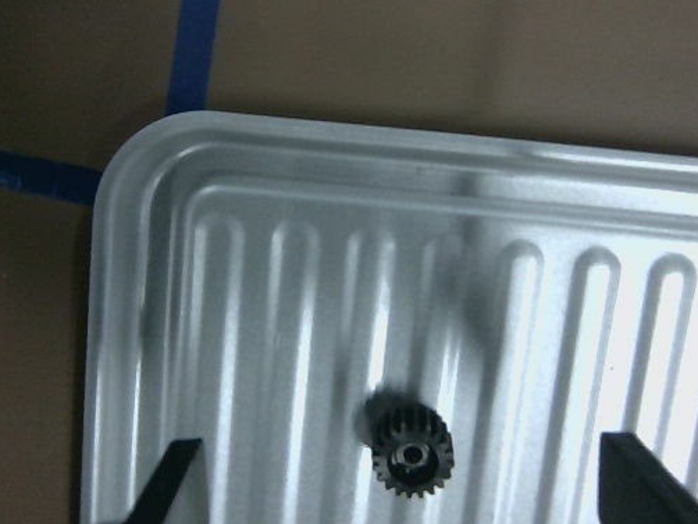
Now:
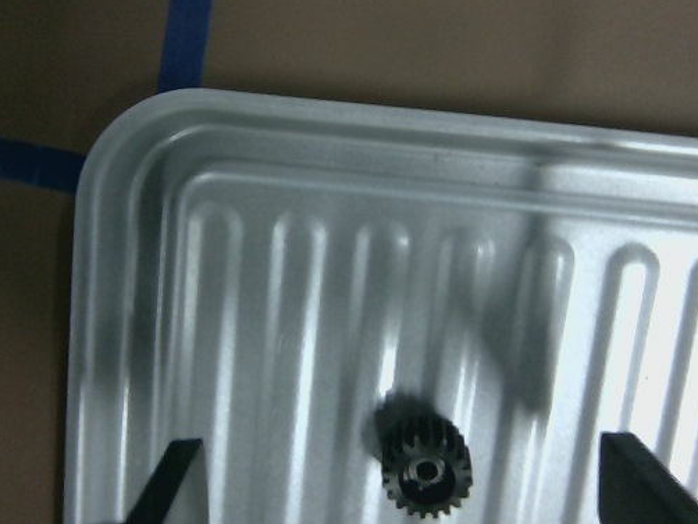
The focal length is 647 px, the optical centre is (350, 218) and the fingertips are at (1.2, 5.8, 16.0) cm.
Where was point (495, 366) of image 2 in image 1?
[474, 359]
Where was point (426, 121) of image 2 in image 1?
[409, 139]
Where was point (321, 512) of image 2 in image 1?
[317, 495]
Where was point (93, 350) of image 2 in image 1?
[109, 348]
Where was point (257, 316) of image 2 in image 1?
[258, 315]
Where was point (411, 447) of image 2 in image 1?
[399, 434]
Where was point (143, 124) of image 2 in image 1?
[155, 142]
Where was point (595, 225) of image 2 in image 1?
[563, 231]
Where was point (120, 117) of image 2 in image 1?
[133, 136]
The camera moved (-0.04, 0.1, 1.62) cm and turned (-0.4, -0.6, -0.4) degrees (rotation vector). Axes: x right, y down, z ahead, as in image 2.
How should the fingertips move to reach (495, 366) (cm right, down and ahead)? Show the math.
Match in image 1: (474, 359)
Lens distortion: small
Corrected for the turn = (474, 359) rotated by (0.4, 0.6, 0.4) degrees = (480, 355)
Disparity in x = 480 - 495 = -15 px
Pixels from centre = 480 - 350 = 130 px
Depth = (focal length · move right - pixels from centre · move ahead) / disparity = (647 · (-0.04) - 130 · 1.62) / (-15) = (-25.88 - 210.6) / (-15) = -236.48 / (-15) = 15.8 cm
Right of the camera = (x - centre x) · depth / focal length = (495 - 350) · 15.8 / 647 = 3.5 cm
Down from the camera = (y - centre y) · depth / focal length = (366 - 218) · 15.8 / 647 = 3.6 cm
Offset = (right, down, depth) - fingertips = (3.5, 3.6, 15.8) - (1.2, 5.8, 16.0) = (2.3, -2.2, -0.2) cm
Between the fingers? no
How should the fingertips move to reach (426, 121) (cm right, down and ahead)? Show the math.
Match in image 1: (409, 139)
Lens distortion: small
Corrected for the turn = (409, 139) rotated by (0.4, 0.6, 0.4) degrees = (416, 135)
Disparity in y = 135 - 121 = 14 px
Pixels from centre = 135 - 218 = -83 px
Depth = (focal length · move down - pixels from centre · move ahead) / disparity = (647 · 0.1 - (-83) · 1.62) / 14 = (64.7 - (-134.46)) / 14 = 199.16 / 14 = 14.2 cm
Right of the camera = (x - centre x) · depth / focal length = (426 - 350) · 14.2 / 647 = 1.7 cm
Down from the camera = (y - centre y) · depth / focal length = (121 - 218) · 14.2 / 647 = -2.1 cm
Offset = (right, down, depth) - fingertips = (1.7, -2.1, 14.2) - (1.2, 5.8, 16.0) = (0.5, -7.9, -1.8) cm
Between the fingers? no
